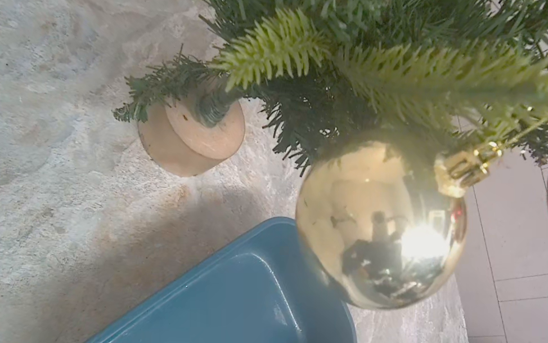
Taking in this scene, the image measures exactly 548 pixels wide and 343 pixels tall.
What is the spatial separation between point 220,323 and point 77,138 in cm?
17.6

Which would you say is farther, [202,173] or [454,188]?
[202,173]

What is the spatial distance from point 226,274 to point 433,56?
0.921ft

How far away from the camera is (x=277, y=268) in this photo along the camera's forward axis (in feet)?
1.230

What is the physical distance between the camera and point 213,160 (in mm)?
322

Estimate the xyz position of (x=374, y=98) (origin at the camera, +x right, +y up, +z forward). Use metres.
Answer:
(0.038, 0.025, 0.140)

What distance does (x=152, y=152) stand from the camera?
328 mm

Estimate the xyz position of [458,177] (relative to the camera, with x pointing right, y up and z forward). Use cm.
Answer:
(5.3, -0.2, 10.3)

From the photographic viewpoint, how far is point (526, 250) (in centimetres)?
64.0

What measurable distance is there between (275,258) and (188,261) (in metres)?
0.086

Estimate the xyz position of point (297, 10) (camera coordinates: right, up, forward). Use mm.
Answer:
(9, 53, 142)

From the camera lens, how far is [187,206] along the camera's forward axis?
0.340 m

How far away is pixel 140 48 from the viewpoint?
1.177ft

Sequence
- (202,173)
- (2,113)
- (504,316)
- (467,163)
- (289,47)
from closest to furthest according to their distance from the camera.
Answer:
(467,163)
(289,47)
(2,113)
(202,173)
(504,316)

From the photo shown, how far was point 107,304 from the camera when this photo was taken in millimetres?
278

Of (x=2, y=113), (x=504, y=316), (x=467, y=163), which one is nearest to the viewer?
(x=467, y=163)

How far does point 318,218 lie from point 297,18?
0.225 feet

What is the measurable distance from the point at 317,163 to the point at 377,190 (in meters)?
0.022

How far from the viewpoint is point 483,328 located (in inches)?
26.77

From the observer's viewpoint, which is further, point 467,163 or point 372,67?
point 372,67

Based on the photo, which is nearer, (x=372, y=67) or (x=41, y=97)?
(x=372, y=67)

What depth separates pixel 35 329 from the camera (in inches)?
9.77

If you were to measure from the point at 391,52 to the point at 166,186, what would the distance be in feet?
0.826
